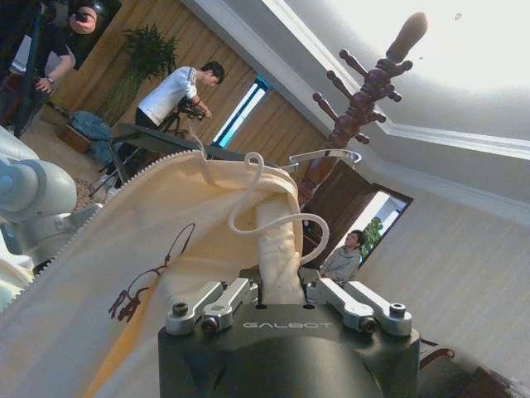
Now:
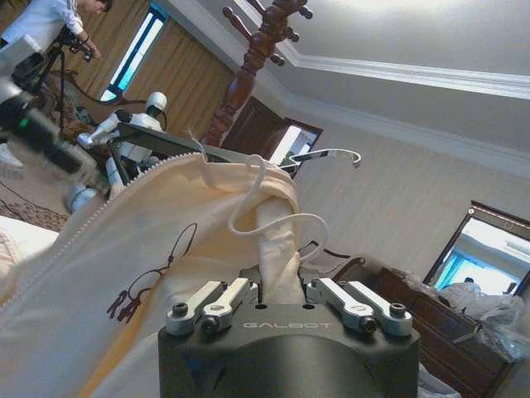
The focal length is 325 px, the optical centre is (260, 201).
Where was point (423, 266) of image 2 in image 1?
out of view
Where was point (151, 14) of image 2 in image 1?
[256, 84]
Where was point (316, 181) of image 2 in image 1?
[402, 252]
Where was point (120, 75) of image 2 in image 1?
[222, 134]
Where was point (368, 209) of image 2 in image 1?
[462, 292]
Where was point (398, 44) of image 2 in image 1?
[505, 118]
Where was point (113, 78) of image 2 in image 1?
[216, 136]
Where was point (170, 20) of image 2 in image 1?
[271, 89]
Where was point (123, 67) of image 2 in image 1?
[226, 128]
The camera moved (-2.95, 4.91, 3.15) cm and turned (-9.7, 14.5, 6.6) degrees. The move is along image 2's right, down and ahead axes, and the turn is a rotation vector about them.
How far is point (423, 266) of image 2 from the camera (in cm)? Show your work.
Same point in image 1: out of view, so can't triangulate
Estimated depth ≈ 332.2 cm
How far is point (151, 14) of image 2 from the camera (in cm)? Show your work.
Same point in image 1: (256, 84)
Lens distortion: small
Corrected for the turn = (256, 84) rotated by (9.7, -14.5, -6.6) degrees = (149, 17)
Parallax in y = 17 - 14 = 3 px, too small to triangulate
Estimated depth ≈ 452.8 cm
